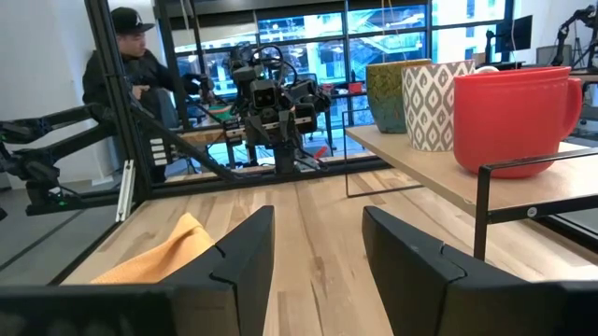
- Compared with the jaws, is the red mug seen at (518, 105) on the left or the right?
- right
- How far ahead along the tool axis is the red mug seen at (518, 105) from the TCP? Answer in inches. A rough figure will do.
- 6 in
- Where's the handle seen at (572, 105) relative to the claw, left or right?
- right
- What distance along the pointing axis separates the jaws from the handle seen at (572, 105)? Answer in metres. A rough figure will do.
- 0.17 m
